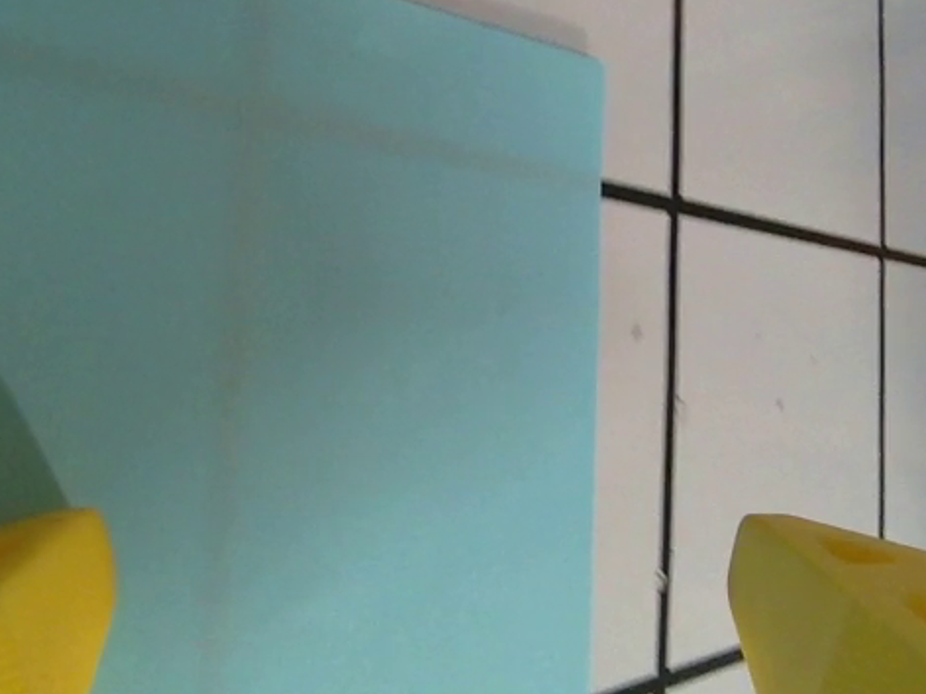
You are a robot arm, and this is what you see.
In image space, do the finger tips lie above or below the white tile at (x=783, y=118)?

Below

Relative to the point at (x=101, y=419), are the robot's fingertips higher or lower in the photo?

Lower

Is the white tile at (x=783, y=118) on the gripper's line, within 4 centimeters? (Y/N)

N

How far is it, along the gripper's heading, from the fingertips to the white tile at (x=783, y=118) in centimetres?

Approximately 12.4 centimeters

